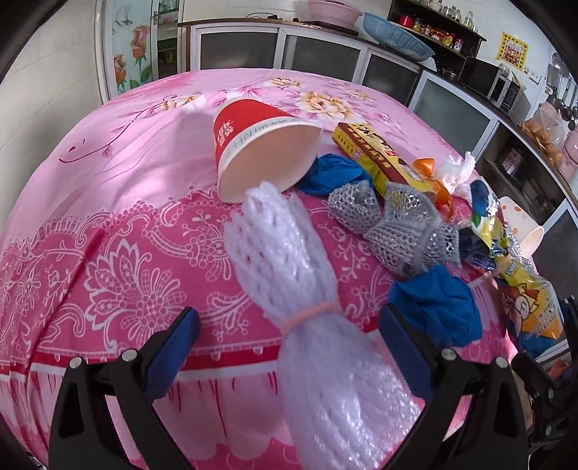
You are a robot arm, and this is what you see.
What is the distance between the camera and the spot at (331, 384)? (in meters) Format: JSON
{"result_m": 0.069}
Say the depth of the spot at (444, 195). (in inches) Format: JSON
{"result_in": 7.6}
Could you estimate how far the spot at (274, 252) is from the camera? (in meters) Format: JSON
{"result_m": 0.097}
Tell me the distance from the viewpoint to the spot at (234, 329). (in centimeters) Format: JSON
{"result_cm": 10.9}
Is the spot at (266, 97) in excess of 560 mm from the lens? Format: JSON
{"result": false}
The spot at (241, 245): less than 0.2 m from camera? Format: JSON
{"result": true}
